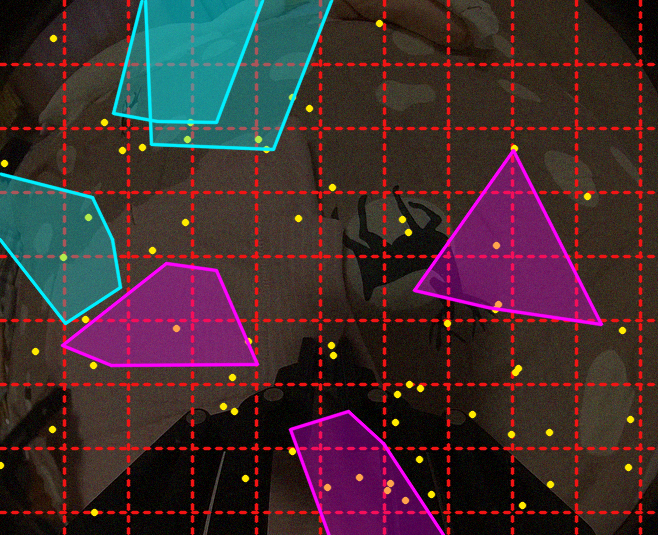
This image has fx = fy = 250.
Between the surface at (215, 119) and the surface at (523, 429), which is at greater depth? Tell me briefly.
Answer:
It would be the surface at (215, 119).
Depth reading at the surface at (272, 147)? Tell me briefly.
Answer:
Maybe 16 centimetres.
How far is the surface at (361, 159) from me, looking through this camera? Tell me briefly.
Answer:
17 centimetres, roughly.
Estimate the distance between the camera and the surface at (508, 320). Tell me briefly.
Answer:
About 11 centimetres from the camera.
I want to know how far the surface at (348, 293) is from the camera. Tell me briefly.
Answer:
Close to 13 centimetres.
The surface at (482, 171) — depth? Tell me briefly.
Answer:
It's 15 centimetres away.
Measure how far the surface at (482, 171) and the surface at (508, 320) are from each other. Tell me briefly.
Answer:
Around 11 centimetres.
